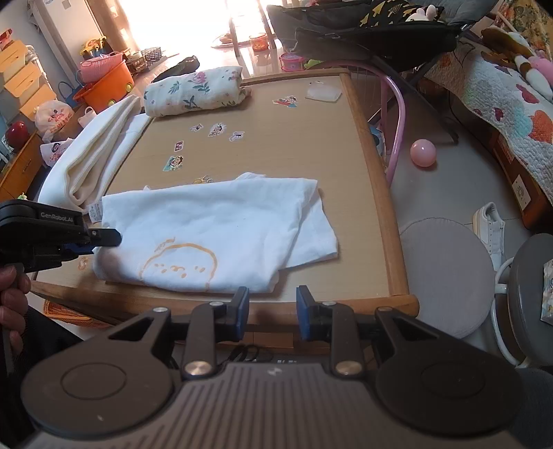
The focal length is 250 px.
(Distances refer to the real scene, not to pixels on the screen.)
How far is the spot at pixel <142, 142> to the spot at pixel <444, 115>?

About 123.6 centimetres.

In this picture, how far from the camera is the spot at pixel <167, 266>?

About 22.3 centimetres.

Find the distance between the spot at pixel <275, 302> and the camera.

About 18.8 centimetres.

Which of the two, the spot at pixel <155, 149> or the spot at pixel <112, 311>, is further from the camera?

The spot at pixel <155, 149>.

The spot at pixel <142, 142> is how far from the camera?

About 36.0 centimetres.

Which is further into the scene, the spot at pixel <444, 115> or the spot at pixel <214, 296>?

The spot at pixel <444, 115>.

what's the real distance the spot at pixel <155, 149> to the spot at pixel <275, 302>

About 29.2 centimetres.

